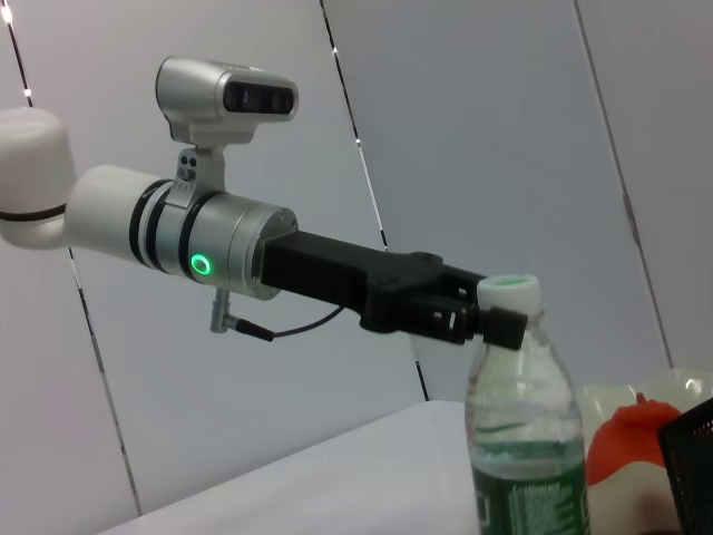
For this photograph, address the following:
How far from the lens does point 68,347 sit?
79.4 centimetres

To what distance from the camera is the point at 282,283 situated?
15.07 inches

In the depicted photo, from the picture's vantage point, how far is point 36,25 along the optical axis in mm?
809

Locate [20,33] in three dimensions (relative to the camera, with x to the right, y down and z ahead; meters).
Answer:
(-0.404, -0.276, 0.801)

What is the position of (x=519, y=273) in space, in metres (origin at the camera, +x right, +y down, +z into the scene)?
(0.177, 0.006, 0.769)

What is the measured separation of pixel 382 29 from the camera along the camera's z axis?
34.50 inches

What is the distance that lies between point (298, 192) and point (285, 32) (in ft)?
0.74

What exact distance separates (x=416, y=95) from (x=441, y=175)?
107 mm

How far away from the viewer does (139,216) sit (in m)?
0.40

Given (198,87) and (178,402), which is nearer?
(198,87)

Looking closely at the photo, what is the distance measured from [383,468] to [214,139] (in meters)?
0.44

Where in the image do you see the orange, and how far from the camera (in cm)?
(635,428), 44.5 cm

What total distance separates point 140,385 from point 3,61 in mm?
410

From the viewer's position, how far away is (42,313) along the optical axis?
0.79m

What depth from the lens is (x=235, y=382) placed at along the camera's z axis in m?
0.87

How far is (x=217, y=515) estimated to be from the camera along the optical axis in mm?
707

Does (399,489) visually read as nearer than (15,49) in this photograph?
Yes

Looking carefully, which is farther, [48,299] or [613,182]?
[48,299]
